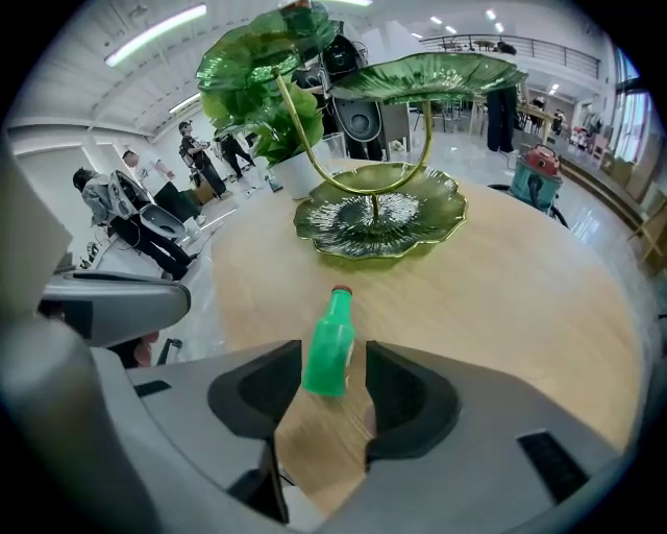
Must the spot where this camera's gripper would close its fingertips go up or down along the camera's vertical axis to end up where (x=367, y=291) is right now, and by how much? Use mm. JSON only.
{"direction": "up", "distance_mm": 25}

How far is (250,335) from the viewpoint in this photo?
16.8cm

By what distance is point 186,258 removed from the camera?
4.351 ft

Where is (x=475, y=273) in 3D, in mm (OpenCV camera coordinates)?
(157, 10, 137)

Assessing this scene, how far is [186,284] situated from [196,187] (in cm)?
310.5

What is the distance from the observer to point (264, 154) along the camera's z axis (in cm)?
23.8

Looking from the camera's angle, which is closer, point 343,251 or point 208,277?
point 343,251

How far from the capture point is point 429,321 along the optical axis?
0.126 m

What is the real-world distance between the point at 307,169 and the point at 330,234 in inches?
7.78

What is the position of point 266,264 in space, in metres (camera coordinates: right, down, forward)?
(-0.105, -0.001, 0.240)

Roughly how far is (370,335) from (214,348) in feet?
3.141

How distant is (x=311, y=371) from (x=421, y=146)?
2.582m

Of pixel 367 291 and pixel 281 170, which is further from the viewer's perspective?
pixel 281 170

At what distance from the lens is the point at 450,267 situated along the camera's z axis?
15.1 centimetres

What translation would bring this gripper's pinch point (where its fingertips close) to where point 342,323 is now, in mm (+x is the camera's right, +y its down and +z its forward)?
(15, -5, 17)

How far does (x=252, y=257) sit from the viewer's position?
265 mm

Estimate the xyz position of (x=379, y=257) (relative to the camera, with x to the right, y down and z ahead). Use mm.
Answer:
(44, -7, 142)

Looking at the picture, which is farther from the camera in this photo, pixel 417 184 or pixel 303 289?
pixel 417 184

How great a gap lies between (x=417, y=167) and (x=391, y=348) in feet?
0.678

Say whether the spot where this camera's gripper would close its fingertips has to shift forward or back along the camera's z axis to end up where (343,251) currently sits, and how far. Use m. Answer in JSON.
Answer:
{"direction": "forward", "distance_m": 0.055}

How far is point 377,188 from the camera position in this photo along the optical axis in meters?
0.270

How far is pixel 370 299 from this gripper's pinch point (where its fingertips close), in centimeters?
7.1

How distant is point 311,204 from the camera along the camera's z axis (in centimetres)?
25.0

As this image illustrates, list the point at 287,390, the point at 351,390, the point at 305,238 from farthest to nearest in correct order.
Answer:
the point at 305,238 > the point at 351,390 > the point at 287,390

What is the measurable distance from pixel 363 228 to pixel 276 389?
20.3cm

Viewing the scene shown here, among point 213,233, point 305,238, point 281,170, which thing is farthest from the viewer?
point 213,233

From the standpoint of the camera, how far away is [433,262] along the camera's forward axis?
0.162 m
